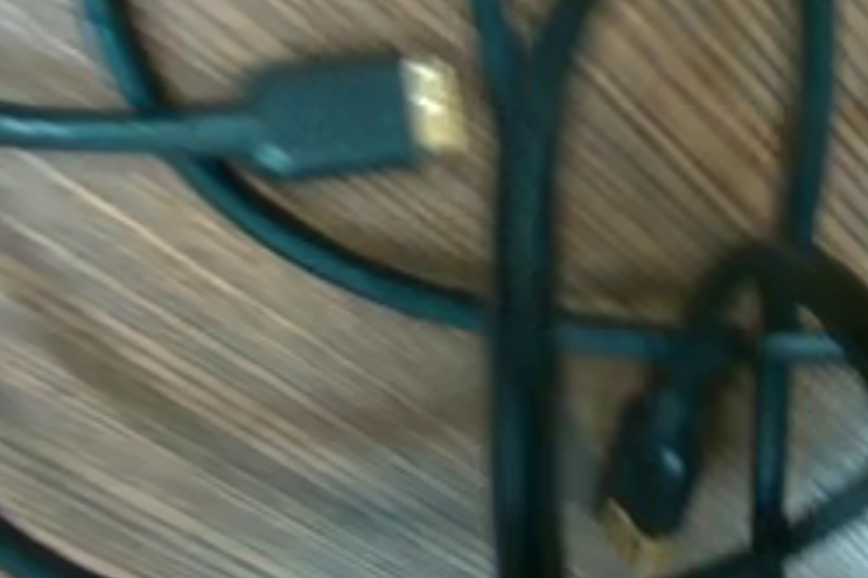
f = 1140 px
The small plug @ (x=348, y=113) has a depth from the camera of 14.5 cm.
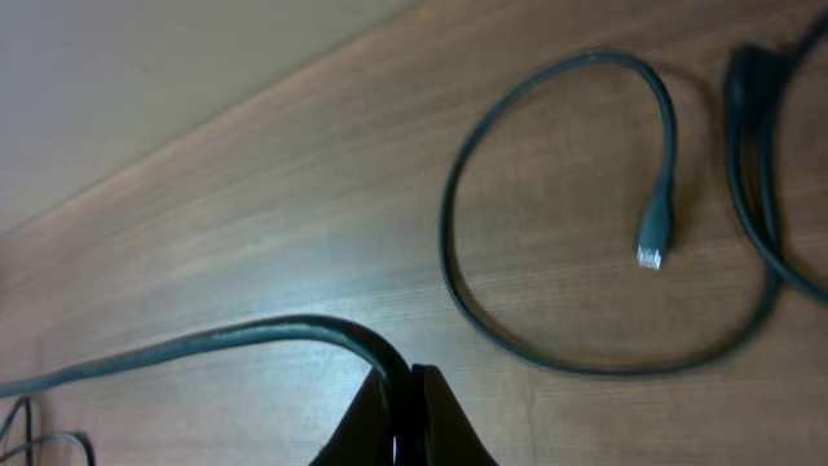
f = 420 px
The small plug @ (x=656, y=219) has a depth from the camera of 20.6 cm.
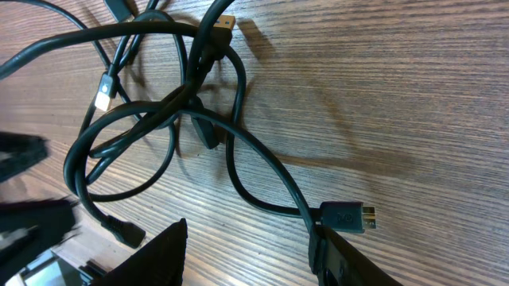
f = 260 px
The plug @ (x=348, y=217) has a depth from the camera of 12.5 cm.
